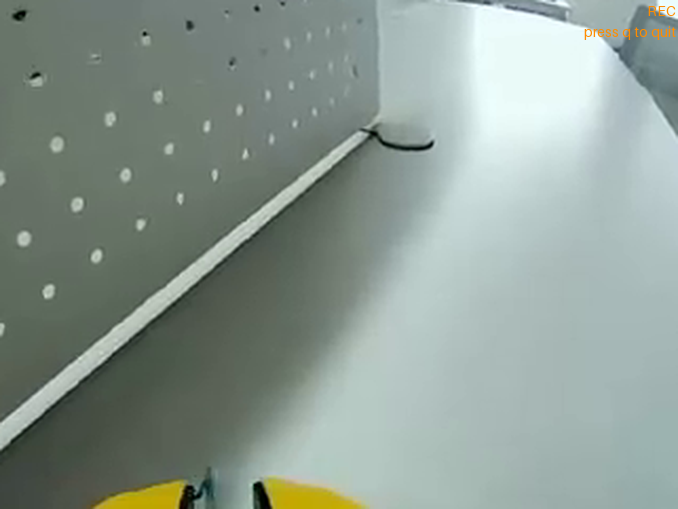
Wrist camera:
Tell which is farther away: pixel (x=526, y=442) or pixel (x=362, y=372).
pixel (x=362, y=372)
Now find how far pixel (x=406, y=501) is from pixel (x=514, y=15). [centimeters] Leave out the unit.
158.7
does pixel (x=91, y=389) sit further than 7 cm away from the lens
Yep
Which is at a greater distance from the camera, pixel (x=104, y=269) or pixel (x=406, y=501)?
pixel (x=104, y=269)
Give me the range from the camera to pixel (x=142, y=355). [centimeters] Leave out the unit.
18.6
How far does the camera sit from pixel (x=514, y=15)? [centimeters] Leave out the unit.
130.3
